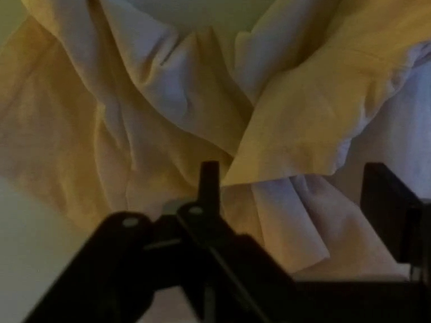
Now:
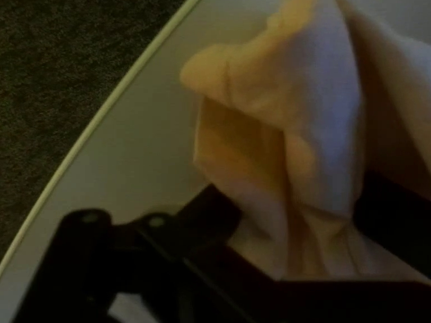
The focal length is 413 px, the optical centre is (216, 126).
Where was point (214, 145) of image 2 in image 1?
[17, 64]
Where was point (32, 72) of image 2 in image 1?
hidden
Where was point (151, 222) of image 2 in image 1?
on the gripper
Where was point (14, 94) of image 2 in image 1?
hidden
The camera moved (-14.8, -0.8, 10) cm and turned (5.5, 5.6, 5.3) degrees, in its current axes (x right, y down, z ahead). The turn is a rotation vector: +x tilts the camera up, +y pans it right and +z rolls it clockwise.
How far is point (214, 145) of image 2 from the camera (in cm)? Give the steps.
Match in image 1: (17, 64)
Lens distortion: small
With the camera's turn undone = (17, 64) rotated by (-5.5, -5.6, -5.3) degrees = (-37, 123)
Parallax in x = -37 − 214 = -251 px
Pixels from centre = -37 − 216 = -253 px
Depth = (focal length × move right − pixels from centre × move ahead) ÷ parallax = (413 × (-14.8) − (-253) × 10) ÷ (-251) = (-6112.4 − (-2530)) ÷ (-251) = -3582.4 ÷ (-251) = 14.3 cm
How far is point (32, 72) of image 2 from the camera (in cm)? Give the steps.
Match in image 1: hidden, so can't triangulate
Estimated depth ≈ 86.9 cm
